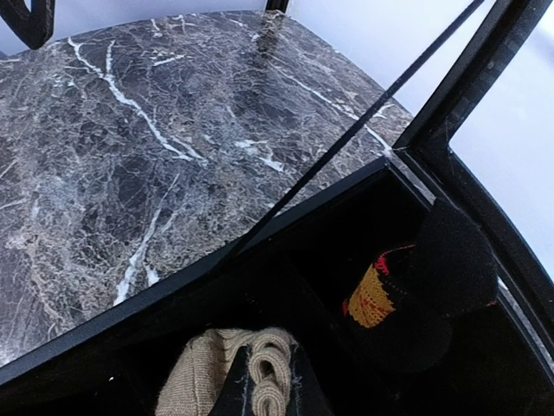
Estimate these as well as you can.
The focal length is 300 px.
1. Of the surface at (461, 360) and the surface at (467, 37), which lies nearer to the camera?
the surface at (461, 360)
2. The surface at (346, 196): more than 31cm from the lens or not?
No.
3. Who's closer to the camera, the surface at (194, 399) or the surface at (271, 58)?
That would be the surface at (194, 399).
